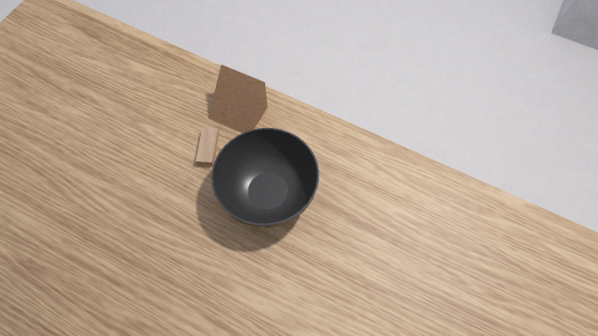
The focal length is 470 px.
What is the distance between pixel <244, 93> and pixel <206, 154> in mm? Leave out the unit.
129
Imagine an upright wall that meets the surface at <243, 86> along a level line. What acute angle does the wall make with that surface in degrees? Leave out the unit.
42
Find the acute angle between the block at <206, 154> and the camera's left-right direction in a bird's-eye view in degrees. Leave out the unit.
86
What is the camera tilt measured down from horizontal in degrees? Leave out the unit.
64
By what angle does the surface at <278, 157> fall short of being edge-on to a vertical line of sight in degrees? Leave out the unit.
43
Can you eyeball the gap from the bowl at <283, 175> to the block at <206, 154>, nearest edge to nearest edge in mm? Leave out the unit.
40
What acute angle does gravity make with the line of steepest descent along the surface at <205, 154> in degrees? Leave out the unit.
90
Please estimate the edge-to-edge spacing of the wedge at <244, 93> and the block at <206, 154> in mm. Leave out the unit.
18
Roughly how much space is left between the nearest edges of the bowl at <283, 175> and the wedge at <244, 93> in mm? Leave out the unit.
54
